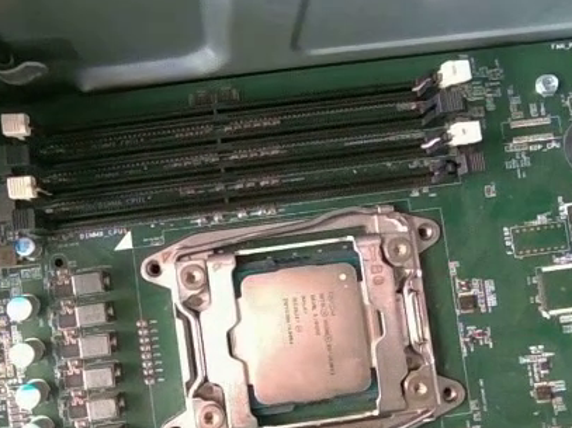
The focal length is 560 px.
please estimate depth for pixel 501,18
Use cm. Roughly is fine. 19 centimetres
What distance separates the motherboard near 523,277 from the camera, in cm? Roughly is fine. 20 centimetres
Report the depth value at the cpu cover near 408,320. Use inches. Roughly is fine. 7 inches
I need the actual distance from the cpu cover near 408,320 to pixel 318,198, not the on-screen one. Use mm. 51 millimetres
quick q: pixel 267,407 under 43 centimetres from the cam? yes
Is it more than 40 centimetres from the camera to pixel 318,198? no
